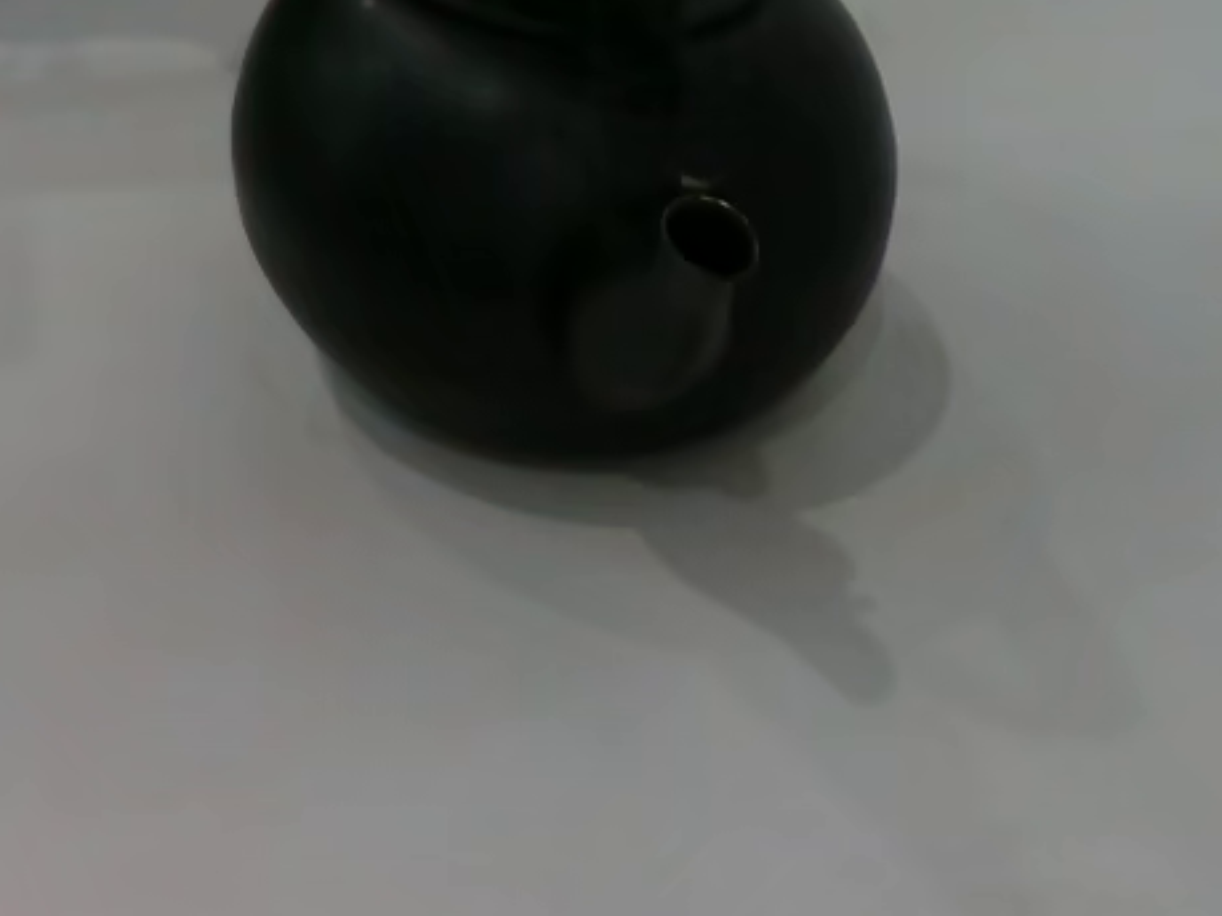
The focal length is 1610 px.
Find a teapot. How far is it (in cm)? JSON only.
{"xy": [573, 222], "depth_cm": 27.4}
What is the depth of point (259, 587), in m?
0.30
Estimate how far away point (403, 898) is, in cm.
25.3
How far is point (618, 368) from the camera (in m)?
0.27
